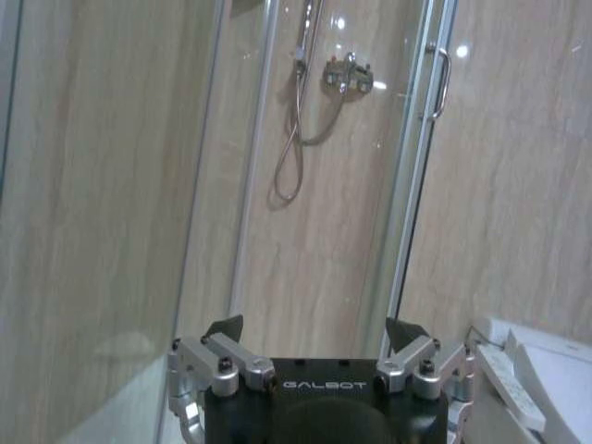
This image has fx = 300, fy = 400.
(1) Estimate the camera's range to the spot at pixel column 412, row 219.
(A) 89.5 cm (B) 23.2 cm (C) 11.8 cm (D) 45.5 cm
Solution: (A) 89.5 cm
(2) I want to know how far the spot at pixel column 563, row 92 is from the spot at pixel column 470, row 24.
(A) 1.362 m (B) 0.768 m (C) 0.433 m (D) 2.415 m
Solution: (C) 0.433 m
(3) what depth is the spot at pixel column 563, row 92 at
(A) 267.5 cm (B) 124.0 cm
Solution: (B) 124.0 cm
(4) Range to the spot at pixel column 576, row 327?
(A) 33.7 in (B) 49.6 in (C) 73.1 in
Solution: (B) 49.6 in
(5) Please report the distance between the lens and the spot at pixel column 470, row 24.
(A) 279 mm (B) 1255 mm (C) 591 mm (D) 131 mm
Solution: (B) 1255 mm
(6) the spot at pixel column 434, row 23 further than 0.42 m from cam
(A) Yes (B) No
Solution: (A) Yes
